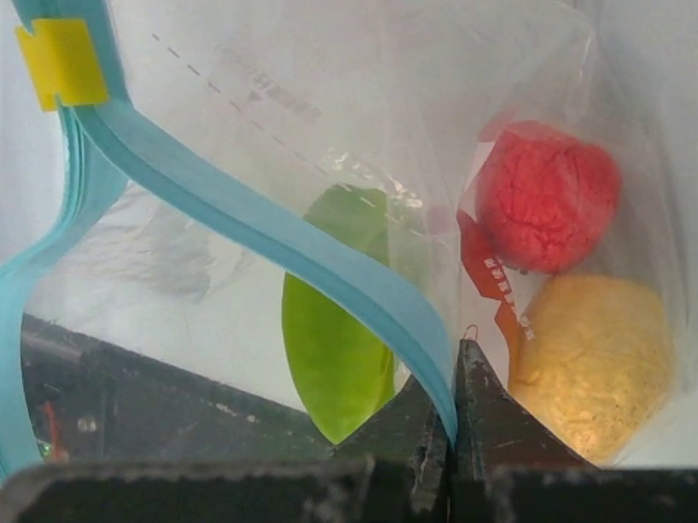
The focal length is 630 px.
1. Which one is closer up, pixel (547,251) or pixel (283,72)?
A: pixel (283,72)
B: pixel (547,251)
B
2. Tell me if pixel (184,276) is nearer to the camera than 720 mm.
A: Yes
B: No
A
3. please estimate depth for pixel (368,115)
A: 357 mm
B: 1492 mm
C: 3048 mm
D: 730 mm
A
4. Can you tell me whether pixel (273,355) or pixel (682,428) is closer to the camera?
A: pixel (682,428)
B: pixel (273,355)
A
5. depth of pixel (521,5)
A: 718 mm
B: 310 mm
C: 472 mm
B
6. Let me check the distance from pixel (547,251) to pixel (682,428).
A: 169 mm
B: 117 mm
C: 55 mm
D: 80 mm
B
